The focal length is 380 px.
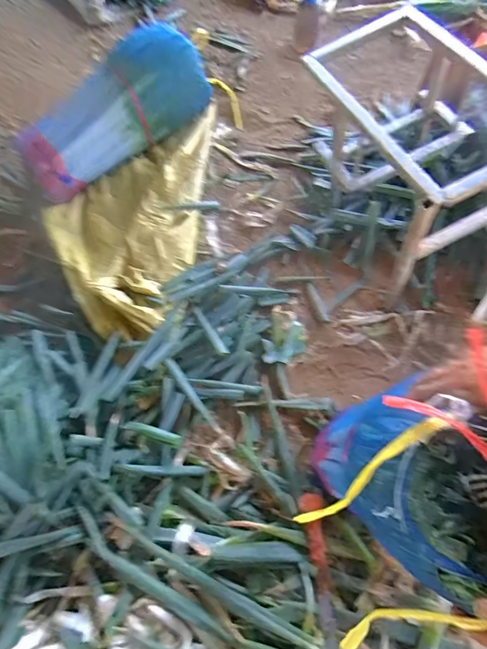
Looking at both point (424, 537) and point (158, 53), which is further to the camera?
point (158, 53)

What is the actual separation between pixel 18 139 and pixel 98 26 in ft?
1.998

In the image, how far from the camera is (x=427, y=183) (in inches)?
29.00

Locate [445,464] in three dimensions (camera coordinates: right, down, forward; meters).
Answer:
(0.208, 0.144, 0.394)

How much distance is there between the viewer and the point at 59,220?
50.42 inches

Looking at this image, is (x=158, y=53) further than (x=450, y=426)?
Yes

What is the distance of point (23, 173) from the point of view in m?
1.379

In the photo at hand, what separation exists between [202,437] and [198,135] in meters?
1.028

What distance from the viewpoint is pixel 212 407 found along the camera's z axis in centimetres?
108.5

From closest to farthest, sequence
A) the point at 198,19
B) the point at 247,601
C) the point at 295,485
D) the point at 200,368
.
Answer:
the point at 247,601
the point at 295,485
the point at 200,368
the point at 198,19

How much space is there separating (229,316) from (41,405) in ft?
1.883

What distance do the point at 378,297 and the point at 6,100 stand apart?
5.277 ft

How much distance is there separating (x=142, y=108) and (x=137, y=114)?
25mm

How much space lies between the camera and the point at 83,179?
131.1 centimetres

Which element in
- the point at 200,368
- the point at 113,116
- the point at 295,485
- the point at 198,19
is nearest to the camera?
the point at 295,485

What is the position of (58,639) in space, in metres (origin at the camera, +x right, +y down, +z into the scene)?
(-0.431, 0.733, 0.894)

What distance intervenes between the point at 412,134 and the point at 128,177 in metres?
0.953

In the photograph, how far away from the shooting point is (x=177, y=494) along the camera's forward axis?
1023 mm

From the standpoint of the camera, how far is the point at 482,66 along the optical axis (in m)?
0.814

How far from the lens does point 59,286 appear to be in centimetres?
125.7

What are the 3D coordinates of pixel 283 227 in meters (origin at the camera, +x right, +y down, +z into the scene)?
(0.133, -0.322, 1.278)

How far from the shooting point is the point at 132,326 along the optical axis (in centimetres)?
112.9

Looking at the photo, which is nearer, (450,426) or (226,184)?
(450,426)
